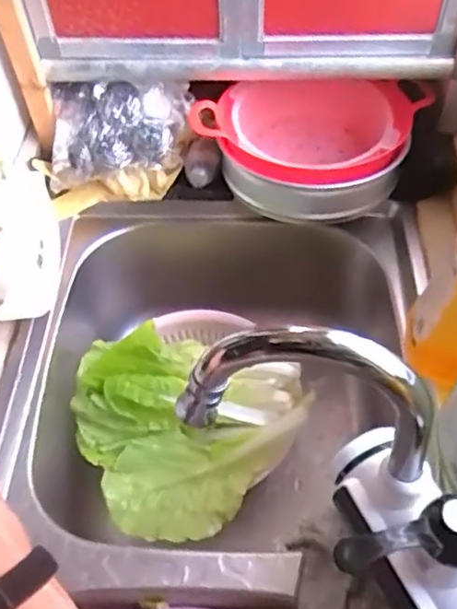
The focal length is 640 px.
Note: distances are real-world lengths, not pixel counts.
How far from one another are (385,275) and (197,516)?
326mm

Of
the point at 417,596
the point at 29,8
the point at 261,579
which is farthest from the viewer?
the point at 29,8

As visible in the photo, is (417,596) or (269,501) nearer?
(417,596)

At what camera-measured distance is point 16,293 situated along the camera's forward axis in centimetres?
62.6

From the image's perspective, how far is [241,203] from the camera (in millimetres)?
742

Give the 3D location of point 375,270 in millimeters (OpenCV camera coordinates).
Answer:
(165, -39, 725)

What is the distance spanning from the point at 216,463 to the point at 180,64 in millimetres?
424

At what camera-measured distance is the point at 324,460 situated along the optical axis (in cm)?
74.2

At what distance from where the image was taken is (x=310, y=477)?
737 millimetres

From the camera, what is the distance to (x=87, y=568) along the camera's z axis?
52.1 cm

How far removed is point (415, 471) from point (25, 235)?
1.451ft

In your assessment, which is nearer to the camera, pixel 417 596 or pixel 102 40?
pixel 417 596

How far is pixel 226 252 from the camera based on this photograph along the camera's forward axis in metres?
0.776

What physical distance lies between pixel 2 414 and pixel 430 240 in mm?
503

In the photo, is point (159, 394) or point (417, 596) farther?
point (159, 394)

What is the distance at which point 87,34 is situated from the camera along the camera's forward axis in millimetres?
677

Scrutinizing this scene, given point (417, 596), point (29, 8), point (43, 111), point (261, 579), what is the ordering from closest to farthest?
1. point (417, 596)
2. point (261, 579)
3. point (29, 8)
4. point (43, 111)

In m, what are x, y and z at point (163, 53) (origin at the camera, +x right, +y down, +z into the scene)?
(-0.070, -0.268, 0.681)

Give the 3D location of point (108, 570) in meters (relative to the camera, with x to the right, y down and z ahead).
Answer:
(-0.096, 0.213, 0.520)

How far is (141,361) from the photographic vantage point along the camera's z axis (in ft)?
2.260

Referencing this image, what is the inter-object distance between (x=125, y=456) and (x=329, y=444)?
250 millimetres

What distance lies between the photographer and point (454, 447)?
20.76 inches

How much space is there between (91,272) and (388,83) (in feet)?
1.331
